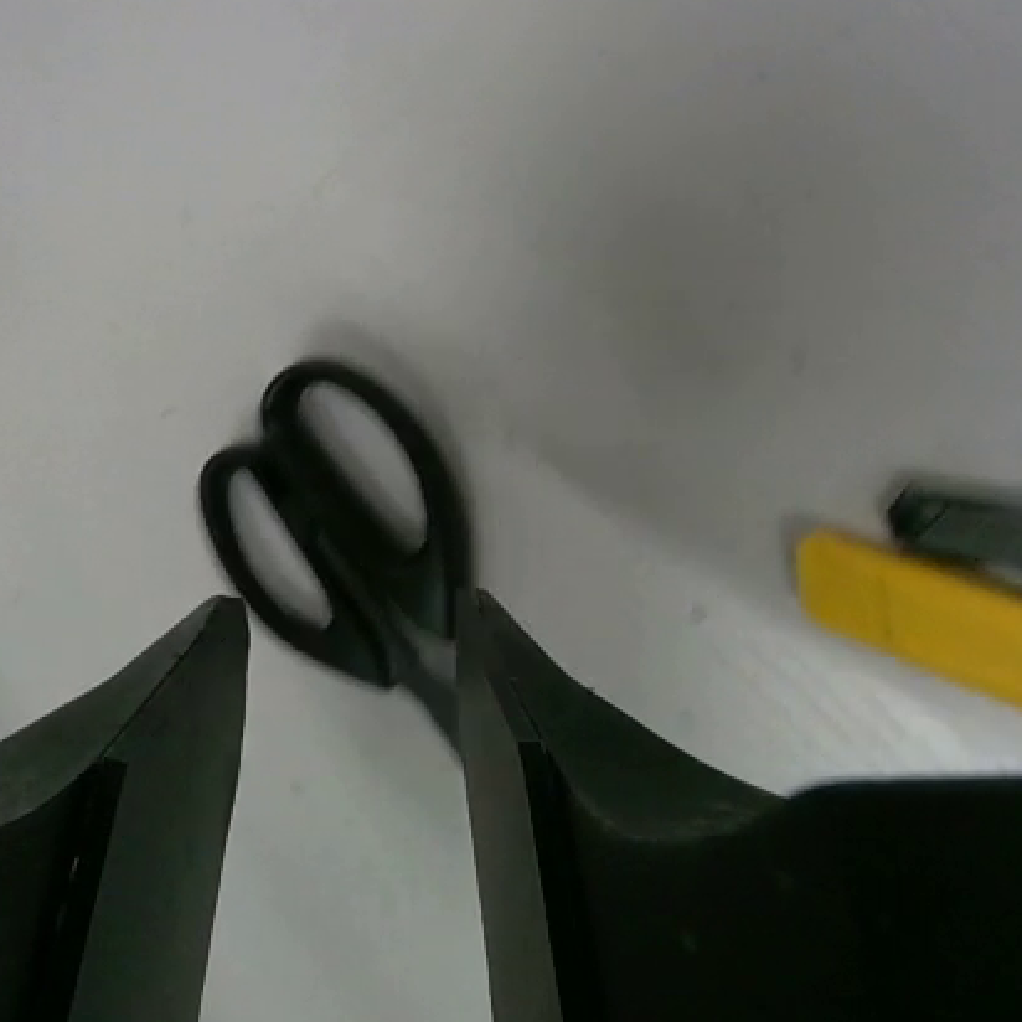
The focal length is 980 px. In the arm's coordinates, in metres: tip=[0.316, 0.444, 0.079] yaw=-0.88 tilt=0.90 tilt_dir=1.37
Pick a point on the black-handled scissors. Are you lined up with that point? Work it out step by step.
Black-handled scissors: pixel (393, 589)
Spot straight below the gripper: (504, 547)
Error right in the picture ≈ -0.022 m
Error up in the picture ≈ -0.011 m
Picture right, in the arm's axes = (cos(yaw), sin(yaw)) = (cos(-0.88), sin(-0.88)) = (0.637, -0.771)
Picture up, in the arm's axes = (-sin(yaw), cos(yaw)) = (0.771, 0.637)
Move = error right * picture right + error up * picture up = -0.022 * (0.637, -0.771) + (-0.011) * (0.771, 0.637) = (-0.022, 0.010) m
New position = tip + move = (0.316, 0.444) + (-0.022, 0.010) = (0.294, 0.454) m
Distance to move = sqrt((-0.022)^2 + 0.010^2) = 0.024 m
Lined up (within 0.02 m)? 0.024 >= 0.02, so no
